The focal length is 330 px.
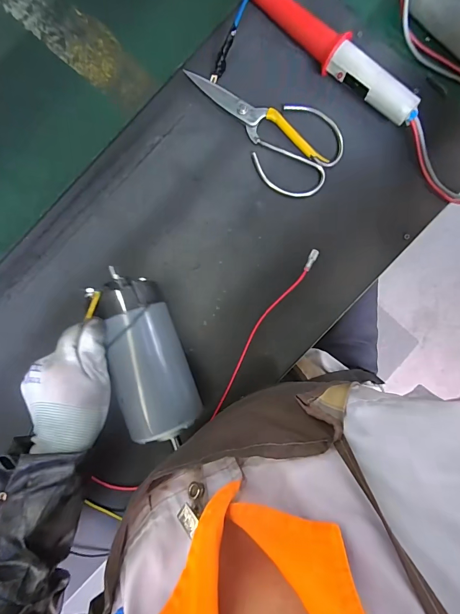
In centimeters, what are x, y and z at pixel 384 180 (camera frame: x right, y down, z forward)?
(18.0, -14.6, 38.0)

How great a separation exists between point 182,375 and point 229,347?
0.07m

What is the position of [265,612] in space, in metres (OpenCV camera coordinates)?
(0.017, 0.149, 0.160)

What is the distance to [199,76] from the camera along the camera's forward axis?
384mm

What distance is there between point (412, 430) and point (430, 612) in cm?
7.9

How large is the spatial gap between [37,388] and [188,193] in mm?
259

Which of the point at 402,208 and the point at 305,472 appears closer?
the point at 305,472

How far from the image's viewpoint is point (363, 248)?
1.269ft

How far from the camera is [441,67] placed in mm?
383

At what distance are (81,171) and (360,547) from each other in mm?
438

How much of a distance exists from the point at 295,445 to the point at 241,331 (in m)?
0.20

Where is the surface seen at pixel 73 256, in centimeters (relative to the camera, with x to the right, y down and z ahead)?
(-18.5, -6.0, 38.8)

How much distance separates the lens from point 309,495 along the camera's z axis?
18.5cm

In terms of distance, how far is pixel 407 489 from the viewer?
0.546ft

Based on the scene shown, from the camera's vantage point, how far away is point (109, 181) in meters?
0.39

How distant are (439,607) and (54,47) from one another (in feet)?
1.96

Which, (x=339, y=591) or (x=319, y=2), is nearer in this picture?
(x=339, y=591)

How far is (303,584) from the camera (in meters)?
0.15

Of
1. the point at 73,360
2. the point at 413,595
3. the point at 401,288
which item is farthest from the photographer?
the point at 401,288

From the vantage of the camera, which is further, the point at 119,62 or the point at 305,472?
the point at 119,62

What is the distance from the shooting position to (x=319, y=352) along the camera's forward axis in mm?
475

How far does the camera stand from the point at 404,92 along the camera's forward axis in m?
0.35

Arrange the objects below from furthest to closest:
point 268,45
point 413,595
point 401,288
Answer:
1. point 401,288
2. point 268,45
3. point 413,595
